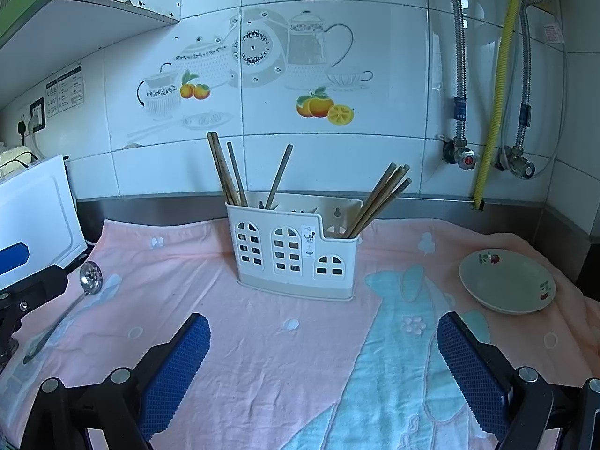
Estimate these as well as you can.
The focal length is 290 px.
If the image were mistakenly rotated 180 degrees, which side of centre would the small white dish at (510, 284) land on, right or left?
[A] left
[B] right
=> A
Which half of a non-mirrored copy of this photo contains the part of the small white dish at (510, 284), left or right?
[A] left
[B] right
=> B
